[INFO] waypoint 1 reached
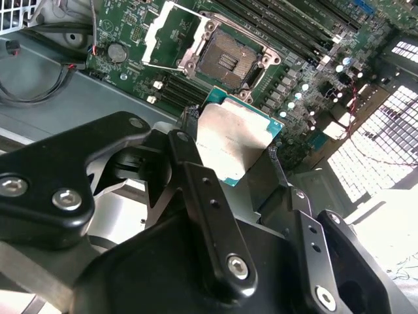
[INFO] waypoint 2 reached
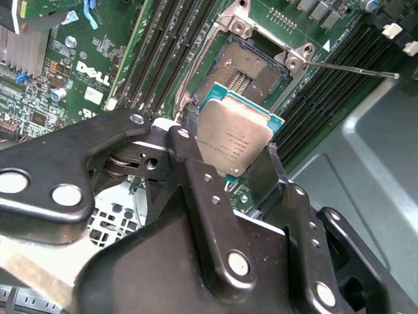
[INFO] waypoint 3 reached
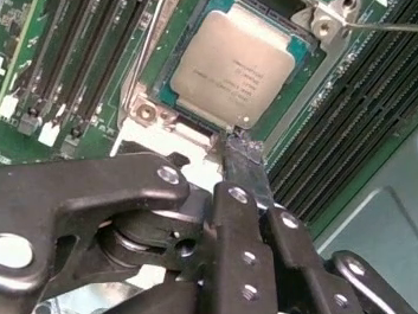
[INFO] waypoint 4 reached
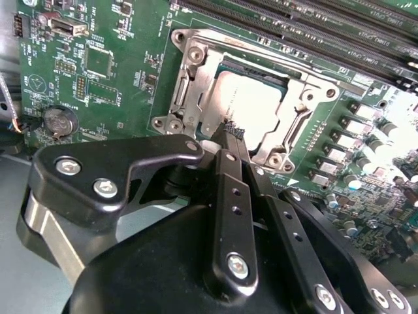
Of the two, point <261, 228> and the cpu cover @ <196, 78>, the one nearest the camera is point <261, 228>.
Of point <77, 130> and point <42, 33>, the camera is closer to point <42, 33>.
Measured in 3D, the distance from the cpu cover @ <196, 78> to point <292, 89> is 5.5cm.
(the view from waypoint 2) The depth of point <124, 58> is 15.8cm.
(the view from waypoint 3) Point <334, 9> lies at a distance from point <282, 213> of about 10.5cm.
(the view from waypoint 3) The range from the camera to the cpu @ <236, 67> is 20.1cm.
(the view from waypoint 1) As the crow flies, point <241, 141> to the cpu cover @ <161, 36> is 19.2cm.
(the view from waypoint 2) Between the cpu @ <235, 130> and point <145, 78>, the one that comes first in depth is the cpu @ <235, 130>.
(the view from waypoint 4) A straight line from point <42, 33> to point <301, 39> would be 15.2cm long.
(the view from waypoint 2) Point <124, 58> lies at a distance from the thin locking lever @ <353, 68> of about 13.4cm.
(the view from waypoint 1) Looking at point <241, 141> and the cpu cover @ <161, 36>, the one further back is the cpu cover @ <161, 36>.
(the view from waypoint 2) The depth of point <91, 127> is 8.6cm.
